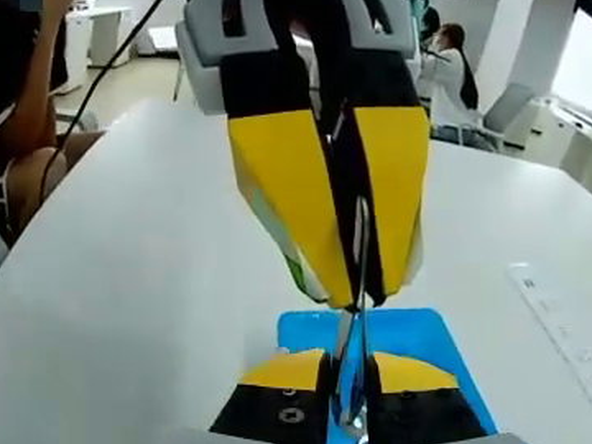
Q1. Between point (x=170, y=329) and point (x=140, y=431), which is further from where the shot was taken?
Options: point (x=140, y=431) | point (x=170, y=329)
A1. point (x=170, y=329)

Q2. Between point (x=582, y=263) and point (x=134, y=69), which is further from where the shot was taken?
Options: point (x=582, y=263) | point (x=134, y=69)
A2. point (x=134, y=69)

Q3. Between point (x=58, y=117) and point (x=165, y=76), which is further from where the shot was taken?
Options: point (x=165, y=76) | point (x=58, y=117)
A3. point (x=165, y=76)

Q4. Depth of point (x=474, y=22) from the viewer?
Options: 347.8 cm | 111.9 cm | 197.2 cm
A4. 347.8 cm

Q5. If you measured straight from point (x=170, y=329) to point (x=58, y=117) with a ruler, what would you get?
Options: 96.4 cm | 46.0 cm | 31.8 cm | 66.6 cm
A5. 96.4 cm

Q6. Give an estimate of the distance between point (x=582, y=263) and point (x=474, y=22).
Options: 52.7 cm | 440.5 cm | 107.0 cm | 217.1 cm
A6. 440.5 cm

